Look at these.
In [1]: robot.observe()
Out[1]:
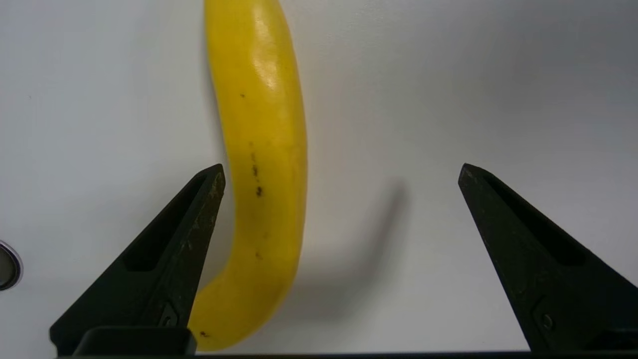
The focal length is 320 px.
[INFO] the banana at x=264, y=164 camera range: 13.1 centimetres.
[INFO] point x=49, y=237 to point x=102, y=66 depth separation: 2.9 centimetres.
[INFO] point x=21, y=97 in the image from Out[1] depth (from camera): 16.1 centimetres.
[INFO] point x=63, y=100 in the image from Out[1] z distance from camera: 16.1 centimetres.
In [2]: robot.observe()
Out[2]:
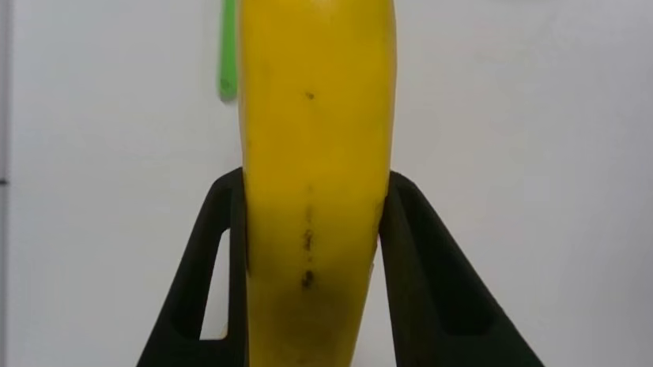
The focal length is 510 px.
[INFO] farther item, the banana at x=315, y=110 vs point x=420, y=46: Point x=420, y=46.
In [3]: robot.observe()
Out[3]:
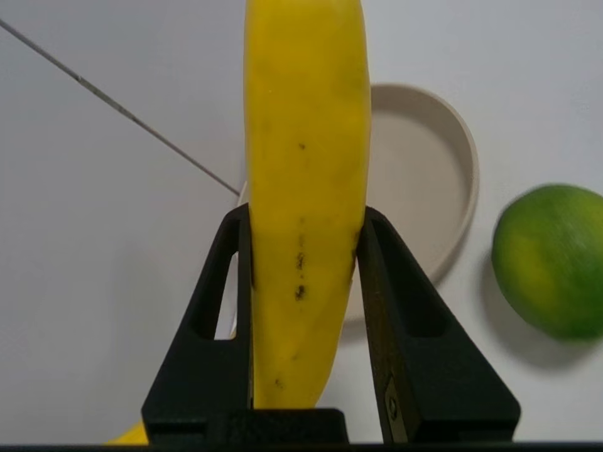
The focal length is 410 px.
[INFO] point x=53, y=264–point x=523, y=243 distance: 31.4 centimetres.
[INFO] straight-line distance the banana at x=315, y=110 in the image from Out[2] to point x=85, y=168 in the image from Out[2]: 30.0 centimetres.
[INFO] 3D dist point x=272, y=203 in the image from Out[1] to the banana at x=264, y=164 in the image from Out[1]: 1.7 centimetres.
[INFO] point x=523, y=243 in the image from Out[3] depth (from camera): 22.3 centimetres.
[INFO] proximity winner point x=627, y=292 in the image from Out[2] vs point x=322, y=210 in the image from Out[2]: Point x=322, y=210 in the image from Out[2].
